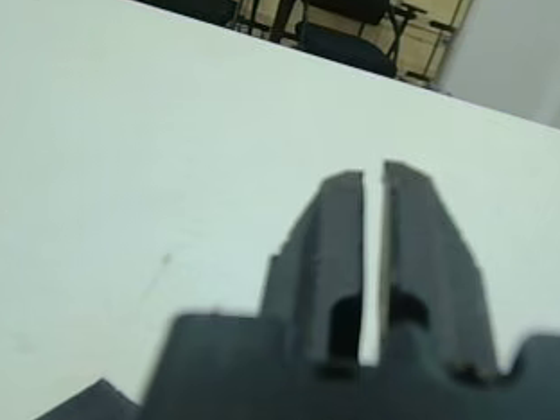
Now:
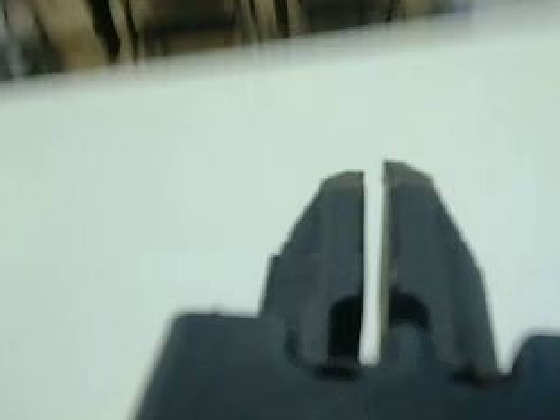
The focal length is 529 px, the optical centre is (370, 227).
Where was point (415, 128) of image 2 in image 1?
[365, 153]
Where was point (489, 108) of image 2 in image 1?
[446, 167]
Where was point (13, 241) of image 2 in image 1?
out of view
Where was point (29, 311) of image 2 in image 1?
out of view
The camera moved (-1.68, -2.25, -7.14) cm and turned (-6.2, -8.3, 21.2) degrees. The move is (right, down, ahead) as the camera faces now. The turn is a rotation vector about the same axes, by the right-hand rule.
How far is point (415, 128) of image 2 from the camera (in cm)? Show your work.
Match in image 1: (365, 153)
Lens distortion: small
With the camera's turn undone = (365, 153) rotated by (6.2, 8.3, -21.2) degrees = (403, 87)
Parallax in y = 87 - 128 = -41 px
Pixels from centre = 87 - 227 = -140 px
Depth = (focal length * move down - pixels from centre * move ahead) / parallax = (529 * (-2.25) - (-140) * (-7.14)) / (-41) = (-1190.25 - 999.6) / (-41) = -2189.85 / (-41) = 53.4 cm
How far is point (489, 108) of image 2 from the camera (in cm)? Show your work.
Match in image 1: (446, 167)
Lens distortion: small
With the camera's turn undone = (446, 167) rotated by (6.2, 8.3, -21.2) degrees = (488, 67)
Parallax in y = 67 - 108 = -41 px
Pixels from centre = 67 - 227 = -160 px
Depth = (focal length * move down - pixels from centre * move ahead) / parallax = (529 * (-2.25) - (-160) * (-7.14)) / (-41) = (-1190.25 - 1142.4) / (-41) = -2332.65 / (-41) = 56.9 cm
